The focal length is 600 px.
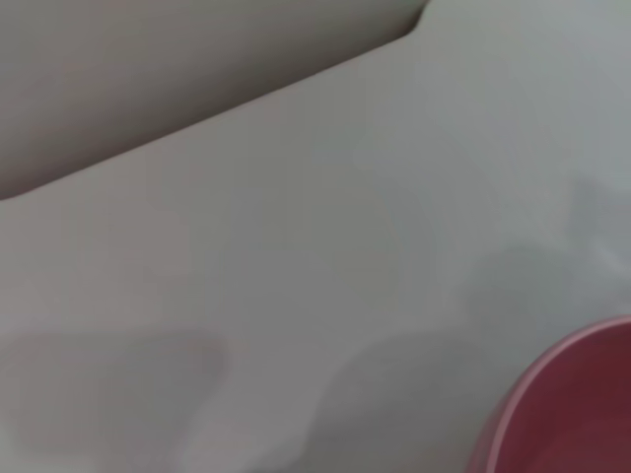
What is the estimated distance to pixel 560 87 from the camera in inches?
17.45

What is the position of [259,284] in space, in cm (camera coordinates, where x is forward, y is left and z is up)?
(31.4, 2.6, -2.4)

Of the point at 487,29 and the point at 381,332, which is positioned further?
the point at 487,29

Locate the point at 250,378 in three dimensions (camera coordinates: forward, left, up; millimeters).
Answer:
(285, 27, -66)

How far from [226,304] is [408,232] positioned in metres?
0.115

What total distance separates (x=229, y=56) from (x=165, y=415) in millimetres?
226

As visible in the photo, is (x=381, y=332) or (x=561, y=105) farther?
(x=561, y=105)

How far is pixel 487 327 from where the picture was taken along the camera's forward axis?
12.66 inches

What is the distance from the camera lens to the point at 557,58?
462 millimetres

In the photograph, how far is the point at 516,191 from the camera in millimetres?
379

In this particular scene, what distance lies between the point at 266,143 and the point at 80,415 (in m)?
0.186

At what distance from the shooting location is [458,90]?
1.389 feet

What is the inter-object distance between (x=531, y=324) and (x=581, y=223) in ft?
0.283

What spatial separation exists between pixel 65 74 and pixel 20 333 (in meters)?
0.137

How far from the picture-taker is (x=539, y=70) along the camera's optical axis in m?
0.450

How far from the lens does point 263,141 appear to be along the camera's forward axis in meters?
0.369

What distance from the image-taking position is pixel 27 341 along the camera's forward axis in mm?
279

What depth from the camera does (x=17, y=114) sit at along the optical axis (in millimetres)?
319

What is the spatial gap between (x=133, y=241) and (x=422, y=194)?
0.171 metres

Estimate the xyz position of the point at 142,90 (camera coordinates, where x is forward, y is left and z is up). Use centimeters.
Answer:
(35.9, 9.9, 8.9)
